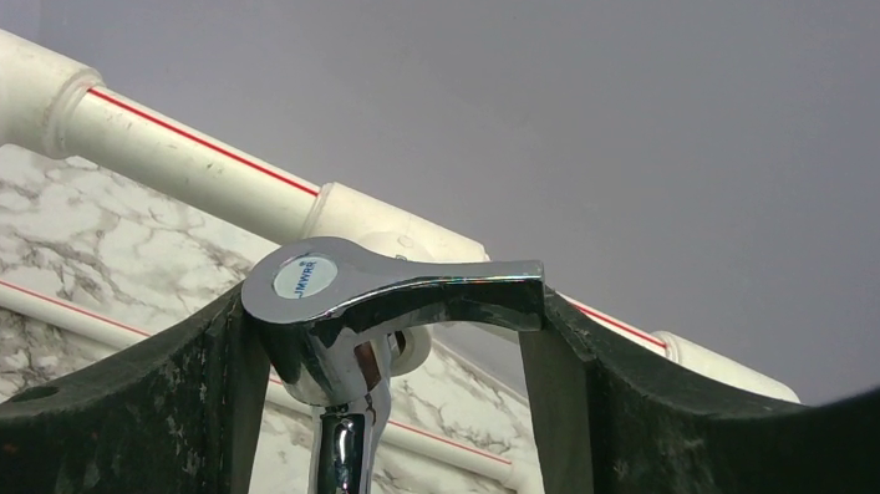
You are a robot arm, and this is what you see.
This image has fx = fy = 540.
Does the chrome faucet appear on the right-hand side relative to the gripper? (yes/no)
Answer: no
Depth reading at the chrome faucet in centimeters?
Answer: approx. 11.5 cm
